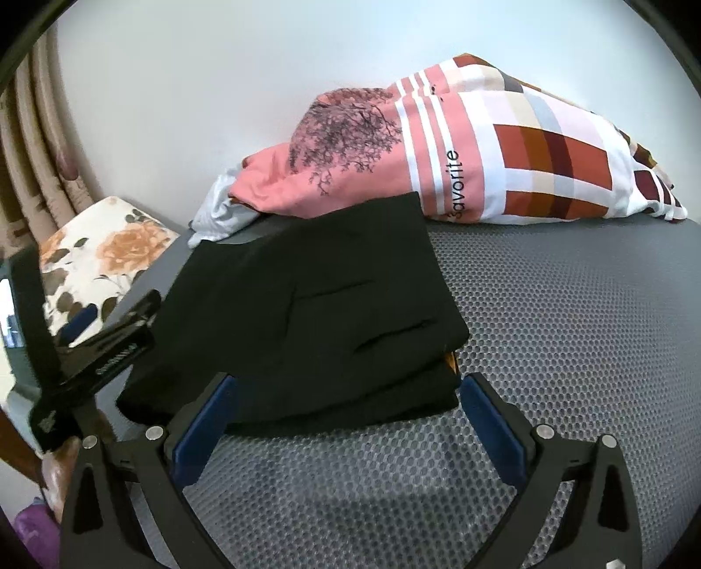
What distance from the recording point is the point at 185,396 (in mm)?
165

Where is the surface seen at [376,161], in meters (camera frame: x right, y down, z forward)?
(0.028, -0.142, 0.258)

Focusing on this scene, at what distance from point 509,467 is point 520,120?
0.308m

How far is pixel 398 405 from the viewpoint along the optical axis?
0.434 ft

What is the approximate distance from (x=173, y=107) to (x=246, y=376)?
0.592 meters

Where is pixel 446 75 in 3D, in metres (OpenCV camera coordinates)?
(0.131, -0.300, 0.256)

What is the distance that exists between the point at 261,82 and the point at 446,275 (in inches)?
17.59

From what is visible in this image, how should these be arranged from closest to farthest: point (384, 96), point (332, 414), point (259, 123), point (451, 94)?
point (332, 414) < point (451, 94) < point (384, 96) < point (259, 123)

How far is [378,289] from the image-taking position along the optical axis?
179mm

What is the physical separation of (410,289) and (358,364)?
0.191ft

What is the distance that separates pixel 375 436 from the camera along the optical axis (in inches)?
5.86

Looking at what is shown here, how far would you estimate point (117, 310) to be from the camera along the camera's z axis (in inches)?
13.50

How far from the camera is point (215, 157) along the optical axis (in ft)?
1.525

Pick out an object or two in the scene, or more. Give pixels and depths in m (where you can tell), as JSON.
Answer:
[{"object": "black pants", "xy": [316, 307], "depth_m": 0.192}, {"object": "grey mesh mattress", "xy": [570, 350]}]

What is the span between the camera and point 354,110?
27.7 cm

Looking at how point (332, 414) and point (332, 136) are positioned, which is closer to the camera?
point (332, 414)

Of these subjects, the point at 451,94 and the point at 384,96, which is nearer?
the point at 451,94

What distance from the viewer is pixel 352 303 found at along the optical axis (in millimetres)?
180
